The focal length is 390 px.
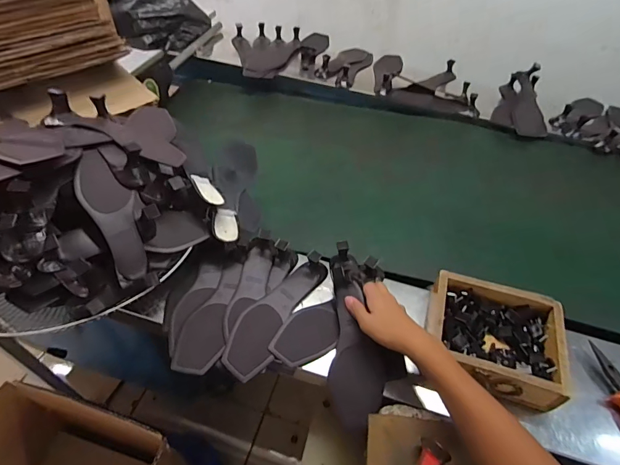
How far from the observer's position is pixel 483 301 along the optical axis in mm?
605

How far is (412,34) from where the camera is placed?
1691mm

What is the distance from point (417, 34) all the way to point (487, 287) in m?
1.442

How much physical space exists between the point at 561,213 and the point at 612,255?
0.146m

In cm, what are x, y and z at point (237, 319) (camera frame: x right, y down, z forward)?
(-11.0, 13.2, 59.7)

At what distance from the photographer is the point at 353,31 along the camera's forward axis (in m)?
1.774

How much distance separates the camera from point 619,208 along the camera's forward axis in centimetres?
95.4

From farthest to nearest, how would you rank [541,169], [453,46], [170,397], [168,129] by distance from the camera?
1. [453,46]
2. [170,397]
3. [541,169]
4. [168,129]

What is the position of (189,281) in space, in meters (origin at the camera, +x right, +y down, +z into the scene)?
(-0.195, 0.080, 0.634)

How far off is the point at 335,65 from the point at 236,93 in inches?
11.46

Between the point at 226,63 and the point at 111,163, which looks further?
the point at 226,63

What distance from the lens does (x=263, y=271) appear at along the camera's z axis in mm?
646

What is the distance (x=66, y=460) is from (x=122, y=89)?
783 mm

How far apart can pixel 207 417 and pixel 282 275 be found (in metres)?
0.835

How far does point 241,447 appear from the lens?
1.207 m

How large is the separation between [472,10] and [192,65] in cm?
110.3

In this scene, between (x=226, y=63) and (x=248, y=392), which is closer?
(x=226, y=63)

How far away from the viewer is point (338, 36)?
1.811 meters

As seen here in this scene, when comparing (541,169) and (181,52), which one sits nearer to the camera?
(541,169)

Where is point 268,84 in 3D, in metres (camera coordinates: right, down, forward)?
(-0.122, -0.434, 1.150)

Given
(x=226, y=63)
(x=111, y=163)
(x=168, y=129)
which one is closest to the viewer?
(x=111, y=163)

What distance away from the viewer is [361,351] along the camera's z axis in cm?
57.0

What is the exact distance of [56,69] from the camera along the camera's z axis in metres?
0.784
